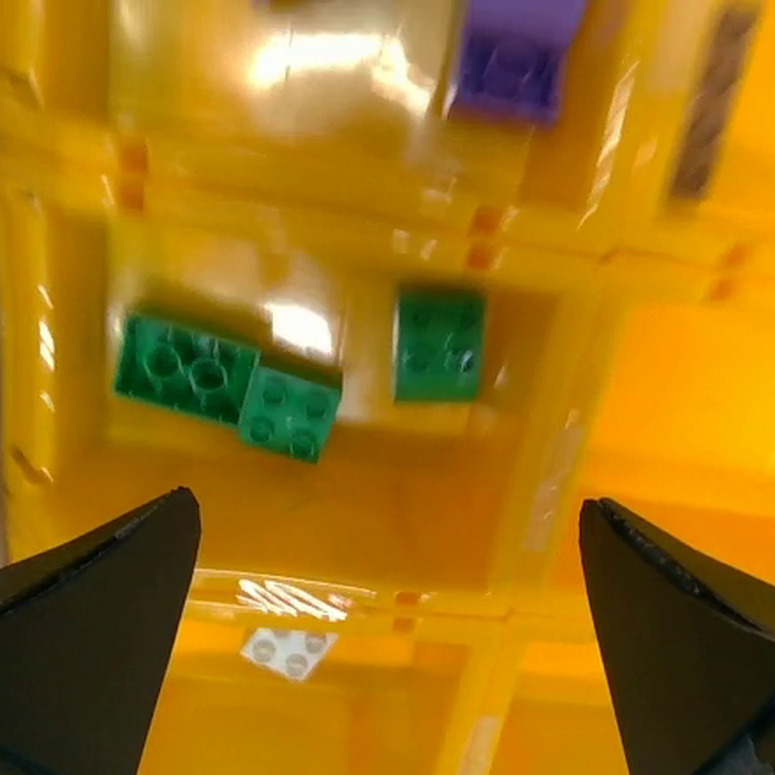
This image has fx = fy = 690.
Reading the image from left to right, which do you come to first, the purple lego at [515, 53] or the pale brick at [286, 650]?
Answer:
the pale brick
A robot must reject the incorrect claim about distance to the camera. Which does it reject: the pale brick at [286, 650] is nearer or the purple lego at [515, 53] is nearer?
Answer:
the pale brick is nearer
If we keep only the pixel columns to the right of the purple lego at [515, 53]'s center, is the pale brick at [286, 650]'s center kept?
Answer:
no
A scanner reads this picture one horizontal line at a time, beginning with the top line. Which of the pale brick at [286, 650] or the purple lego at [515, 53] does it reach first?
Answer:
the purple lego
